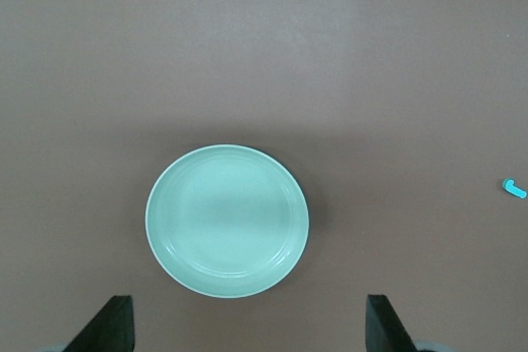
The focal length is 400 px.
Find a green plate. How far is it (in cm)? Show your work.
Location: (228, 212)
Edge pixels: (145, 221), (308, 221)
Apparent size = 308 − 145 = 163 px
Real size ≈ 19.8 cm
Distance from the camera = focal length × real size / apparent size = 400 × 19.8 / 163 = 48.6 cm
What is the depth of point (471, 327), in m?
0.544
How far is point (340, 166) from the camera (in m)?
0.494
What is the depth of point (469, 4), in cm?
45.7
